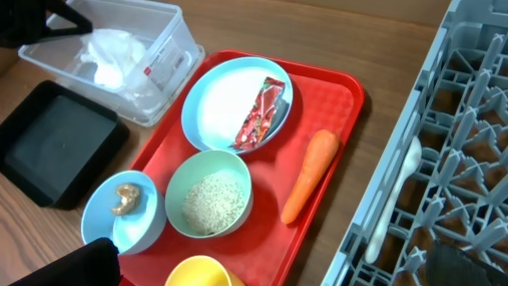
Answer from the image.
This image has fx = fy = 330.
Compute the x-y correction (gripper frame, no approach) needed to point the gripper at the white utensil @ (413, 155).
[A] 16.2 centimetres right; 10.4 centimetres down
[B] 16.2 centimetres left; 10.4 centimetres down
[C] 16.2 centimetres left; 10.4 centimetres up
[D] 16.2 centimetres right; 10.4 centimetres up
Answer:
A
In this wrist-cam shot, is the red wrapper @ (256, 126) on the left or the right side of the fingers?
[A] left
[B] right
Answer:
A
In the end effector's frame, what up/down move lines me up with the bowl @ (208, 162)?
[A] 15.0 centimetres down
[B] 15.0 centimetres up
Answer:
A
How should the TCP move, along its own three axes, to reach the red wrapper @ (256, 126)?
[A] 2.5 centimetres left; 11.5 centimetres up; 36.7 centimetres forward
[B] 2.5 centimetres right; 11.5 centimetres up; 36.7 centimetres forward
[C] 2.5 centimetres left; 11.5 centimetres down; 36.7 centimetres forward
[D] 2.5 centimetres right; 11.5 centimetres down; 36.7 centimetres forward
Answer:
C
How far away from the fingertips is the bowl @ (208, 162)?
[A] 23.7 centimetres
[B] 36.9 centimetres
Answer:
B
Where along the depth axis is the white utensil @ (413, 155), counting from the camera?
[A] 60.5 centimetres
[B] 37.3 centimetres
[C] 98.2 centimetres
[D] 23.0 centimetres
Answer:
B
